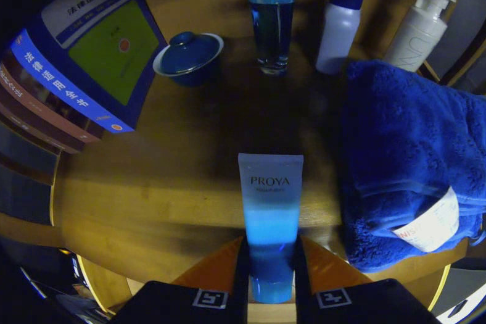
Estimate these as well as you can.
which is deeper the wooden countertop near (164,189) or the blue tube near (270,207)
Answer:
the wooden countertop
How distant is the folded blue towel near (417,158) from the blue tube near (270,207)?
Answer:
roughly 95 millimetres
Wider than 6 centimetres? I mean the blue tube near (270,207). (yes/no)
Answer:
no
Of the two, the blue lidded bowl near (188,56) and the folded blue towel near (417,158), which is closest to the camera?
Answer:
the folded blue towel
